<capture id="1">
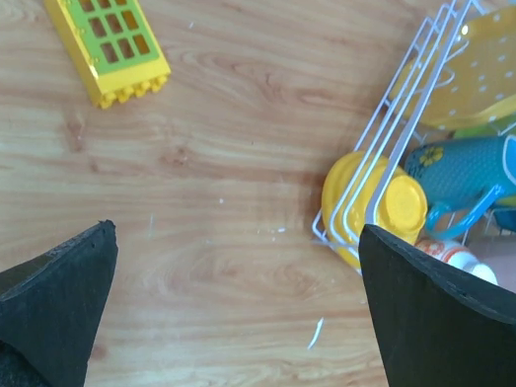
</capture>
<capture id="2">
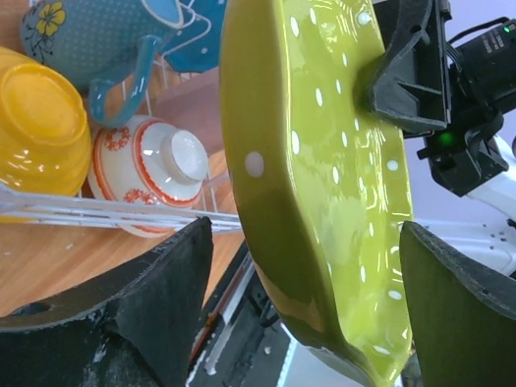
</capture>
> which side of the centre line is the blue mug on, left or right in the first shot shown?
right
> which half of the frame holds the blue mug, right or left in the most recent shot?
left
